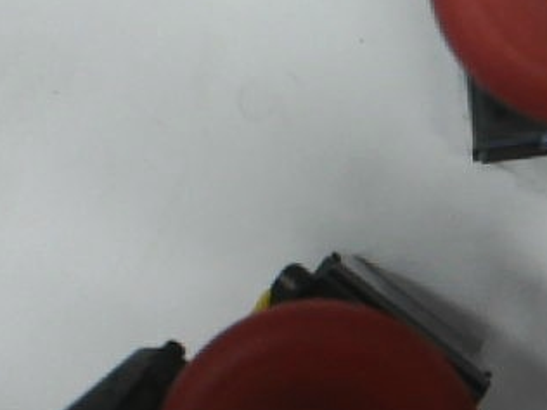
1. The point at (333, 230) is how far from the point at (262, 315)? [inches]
I get 2.9 inches.
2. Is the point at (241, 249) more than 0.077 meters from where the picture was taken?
yep
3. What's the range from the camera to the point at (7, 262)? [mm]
Depth: 184 millimeters.
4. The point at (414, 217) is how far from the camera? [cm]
That's 16.7 centimeters.
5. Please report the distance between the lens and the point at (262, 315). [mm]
Maybe 99 millimeters.
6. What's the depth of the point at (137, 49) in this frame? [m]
About 0.179 meters.
